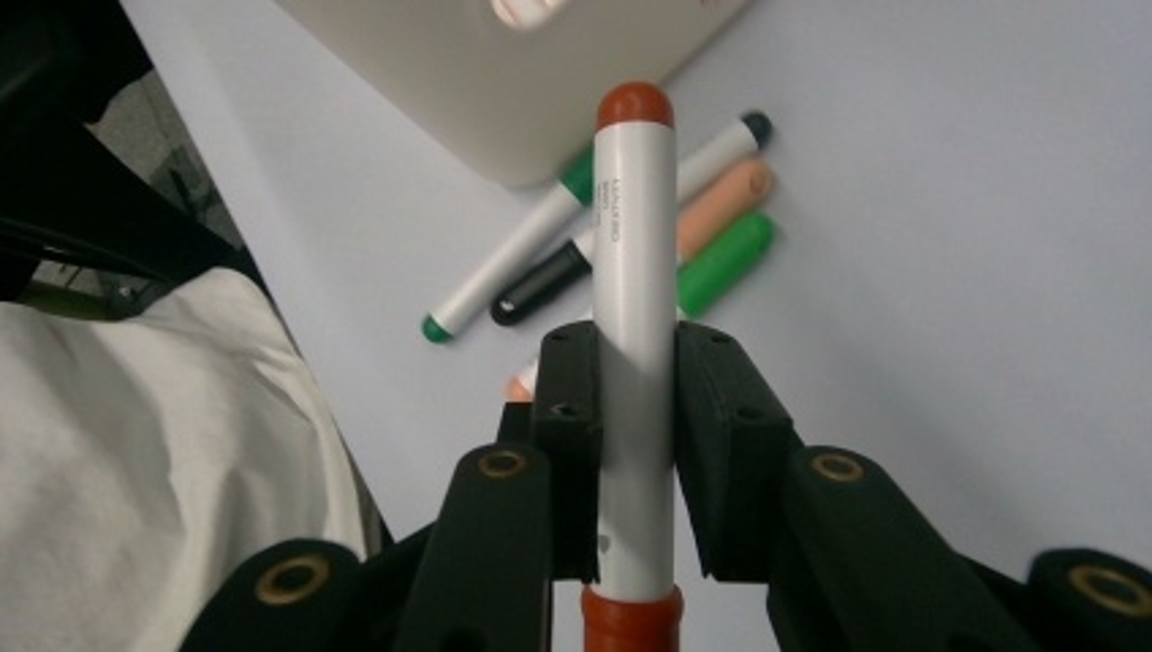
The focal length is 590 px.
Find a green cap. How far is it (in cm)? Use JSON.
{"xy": [718, 267], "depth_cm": 22.3}
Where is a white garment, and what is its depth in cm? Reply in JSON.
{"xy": [175, 460], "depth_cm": 34.8}
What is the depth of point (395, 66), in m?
0.175
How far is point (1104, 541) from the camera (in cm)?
17.7
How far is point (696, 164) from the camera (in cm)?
23.4
